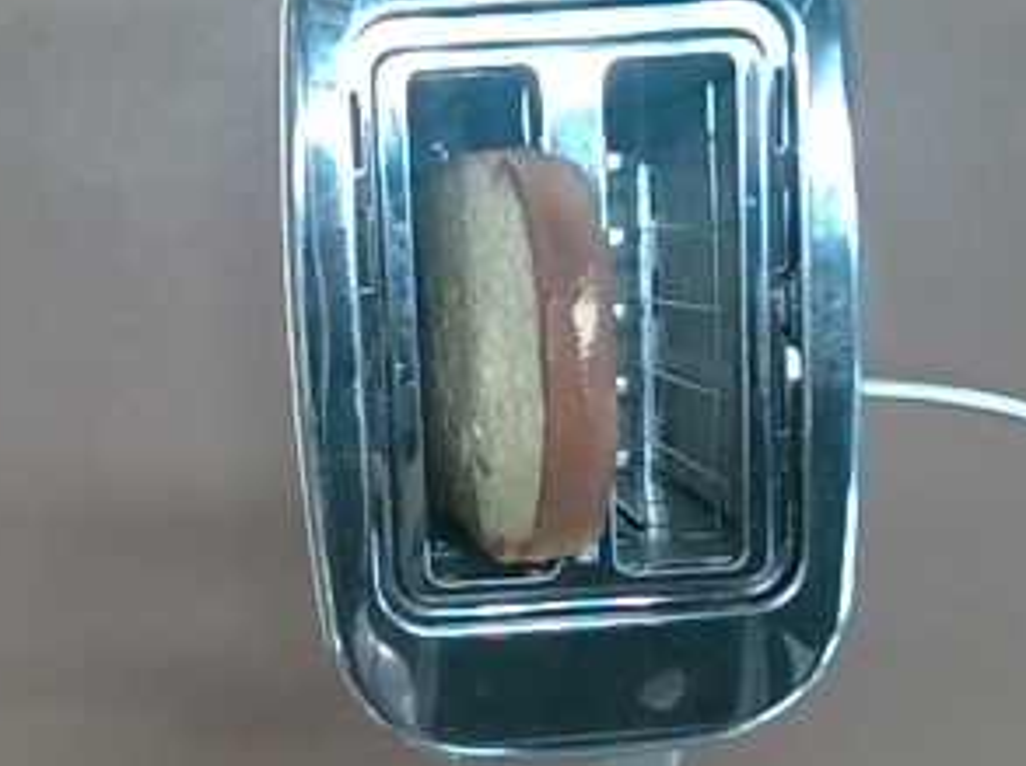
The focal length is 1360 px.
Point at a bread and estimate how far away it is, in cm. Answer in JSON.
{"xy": [513, 250], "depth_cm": 33.1}
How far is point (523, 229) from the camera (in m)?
0.324
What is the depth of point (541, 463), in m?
0.323
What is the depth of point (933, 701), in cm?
57.6
